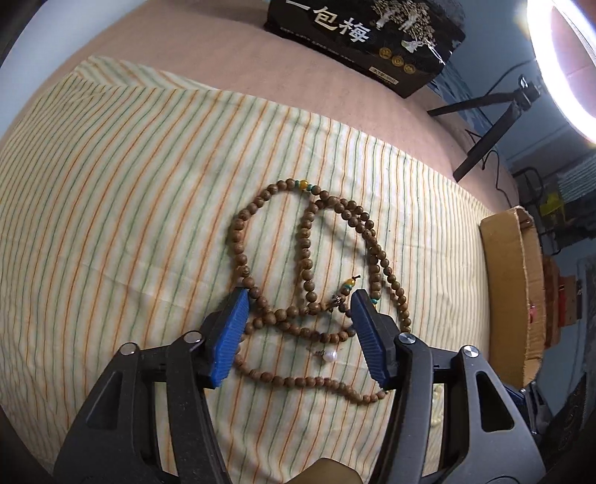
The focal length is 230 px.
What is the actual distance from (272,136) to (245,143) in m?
0.022

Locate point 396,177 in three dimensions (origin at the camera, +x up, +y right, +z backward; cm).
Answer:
(5.4, 9.0, -19.5)

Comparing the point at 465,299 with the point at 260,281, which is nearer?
the point at 260,281

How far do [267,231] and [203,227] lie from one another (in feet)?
0.122

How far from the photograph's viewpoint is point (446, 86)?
491 mm

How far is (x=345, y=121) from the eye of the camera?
19.6 cm

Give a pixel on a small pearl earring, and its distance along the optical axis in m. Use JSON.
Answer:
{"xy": [330, 356], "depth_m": 0.123}

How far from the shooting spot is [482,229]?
0.240 m

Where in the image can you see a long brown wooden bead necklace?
(308, 282)

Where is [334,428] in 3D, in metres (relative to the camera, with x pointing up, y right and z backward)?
(-0.130, 0.024, -0.112)

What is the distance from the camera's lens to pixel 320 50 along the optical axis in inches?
9.09

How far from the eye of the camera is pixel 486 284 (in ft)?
0.720

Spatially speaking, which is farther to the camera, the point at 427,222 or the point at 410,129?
the point at 410,129

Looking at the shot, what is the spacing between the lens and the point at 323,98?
0.642 feet

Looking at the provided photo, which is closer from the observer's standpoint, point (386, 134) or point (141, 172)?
point (141, 172)

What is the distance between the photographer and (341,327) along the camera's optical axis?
0.443 ft

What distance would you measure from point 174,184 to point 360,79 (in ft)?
0.851

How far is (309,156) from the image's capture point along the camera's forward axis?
0.531 ft

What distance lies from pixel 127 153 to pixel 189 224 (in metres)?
0.067
